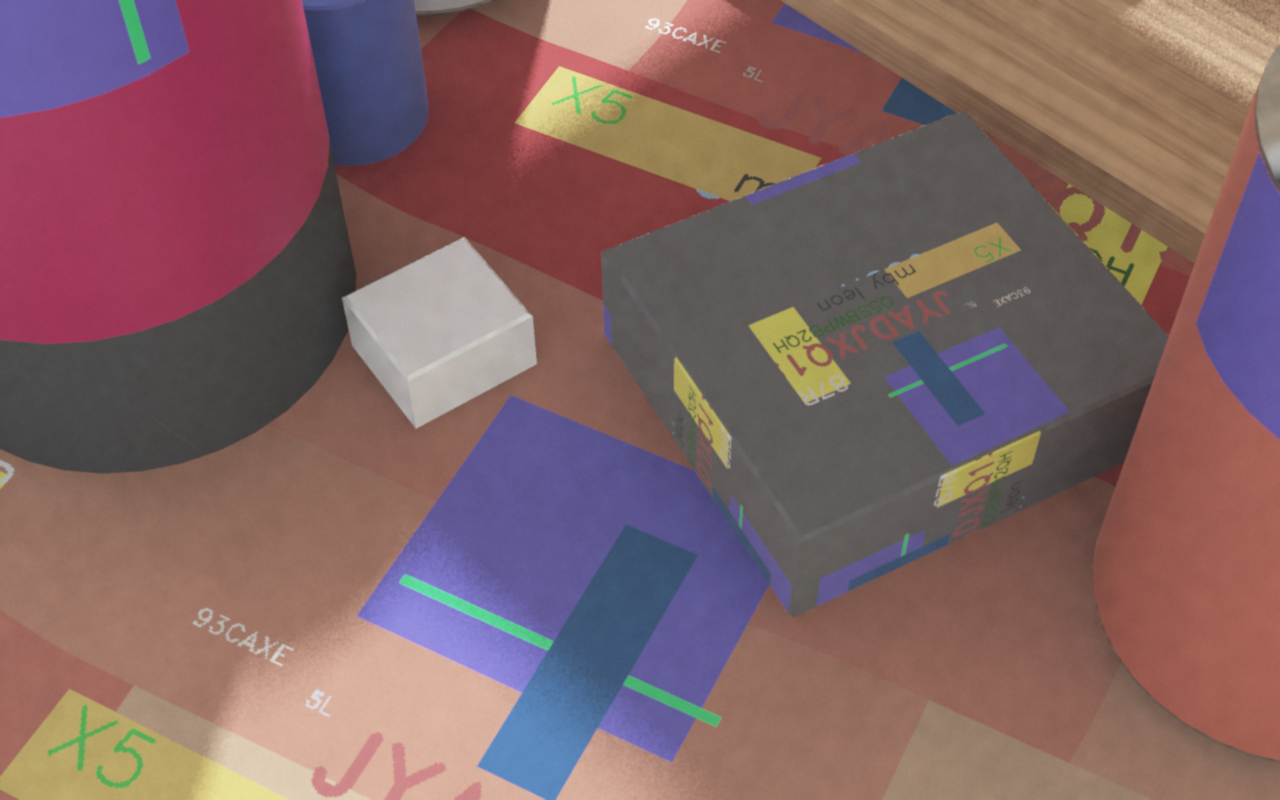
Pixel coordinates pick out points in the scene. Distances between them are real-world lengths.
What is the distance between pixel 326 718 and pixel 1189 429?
15.4 centimetres

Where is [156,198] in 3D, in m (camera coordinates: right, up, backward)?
(-0.080, 0.033, -0.298)

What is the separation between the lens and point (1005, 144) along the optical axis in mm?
401

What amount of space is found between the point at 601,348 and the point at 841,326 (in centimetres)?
5.5

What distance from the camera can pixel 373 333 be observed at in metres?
0.349

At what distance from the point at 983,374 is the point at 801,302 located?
0.037m

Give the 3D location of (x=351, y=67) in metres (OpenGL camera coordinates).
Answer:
(-0.060, 0.069, -0.376)

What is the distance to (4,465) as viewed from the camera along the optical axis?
1.150 feet

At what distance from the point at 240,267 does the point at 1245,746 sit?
19.3 centimetres

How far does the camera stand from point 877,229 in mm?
350

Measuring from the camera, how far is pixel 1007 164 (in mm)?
360

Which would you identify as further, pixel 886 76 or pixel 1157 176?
pixel 886 76

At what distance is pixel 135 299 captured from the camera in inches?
12.30

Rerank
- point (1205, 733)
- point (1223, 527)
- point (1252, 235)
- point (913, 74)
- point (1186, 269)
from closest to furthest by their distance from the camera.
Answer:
point (1252, 235) < point (1223, 527) < point (1205, 733) < point (1186, 269) < point (913, 74)

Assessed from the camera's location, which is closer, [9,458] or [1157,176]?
[9,458]

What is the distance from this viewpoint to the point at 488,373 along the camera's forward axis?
0.356 m

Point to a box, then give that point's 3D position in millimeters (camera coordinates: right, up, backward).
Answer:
(881, 355), at (44, 8, -331)

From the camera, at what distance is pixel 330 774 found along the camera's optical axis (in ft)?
1.018
